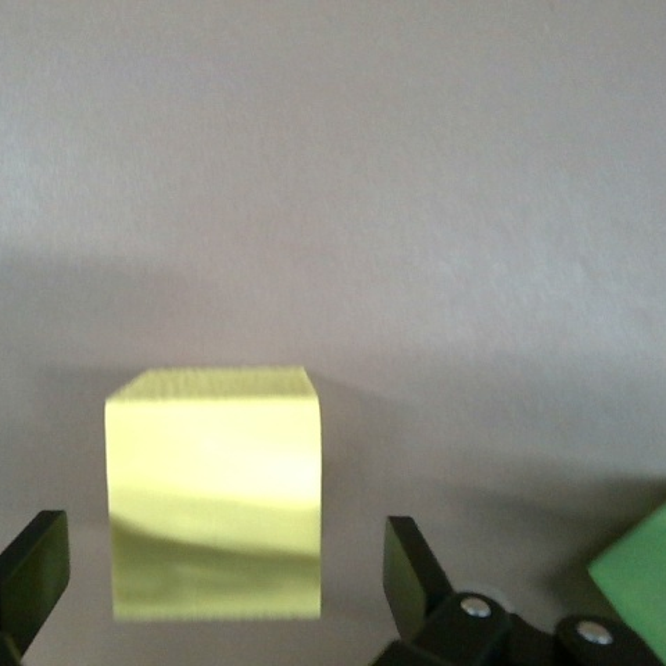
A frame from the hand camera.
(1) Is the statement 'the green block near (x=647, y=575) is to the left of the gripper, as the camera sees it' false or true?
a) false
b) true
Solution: a) false
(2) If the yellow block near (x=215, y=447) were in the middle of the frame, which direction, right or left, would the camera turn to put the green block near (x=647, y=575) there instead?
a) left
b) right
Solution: b) right
